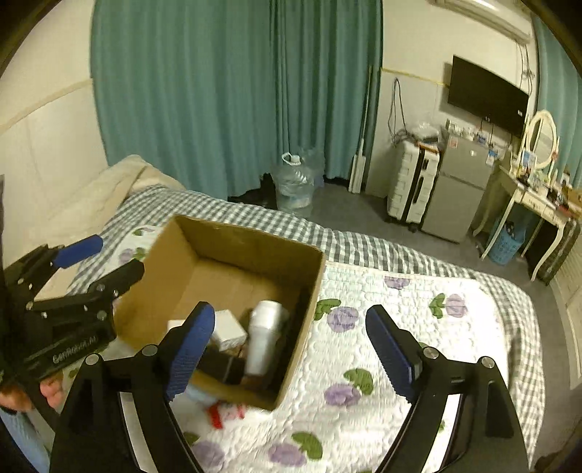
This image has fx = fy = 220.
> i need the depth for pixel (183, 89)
92.7 cm
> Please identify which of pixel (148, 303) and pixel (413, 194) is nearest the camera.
pixel (148, 303)
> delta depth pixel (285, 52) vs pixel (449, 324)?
117.9 cm
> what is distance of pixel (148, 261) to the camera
25.5 cm
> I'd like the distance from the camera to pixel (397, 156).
140.9 cm
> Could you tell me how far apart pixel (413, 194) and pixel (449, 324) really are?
135.6 cm
